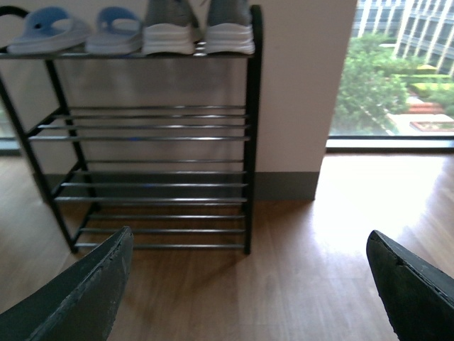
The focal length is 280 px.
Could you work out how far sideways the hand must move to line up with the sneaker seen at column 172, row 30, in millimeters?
Should be 94 millimeters left.
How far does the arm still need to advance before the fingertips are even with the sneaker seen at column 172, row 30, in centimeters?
41.5 centimeters.
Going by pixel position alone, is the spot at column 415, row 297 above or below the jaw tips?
In the image, the spot at column 415, row 297 is below the jaw tips.
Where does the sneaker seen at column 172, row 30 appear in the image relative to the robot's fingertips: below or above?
The sneaker seen at column 172, row 30 appears above the robot's fingertips in the image.
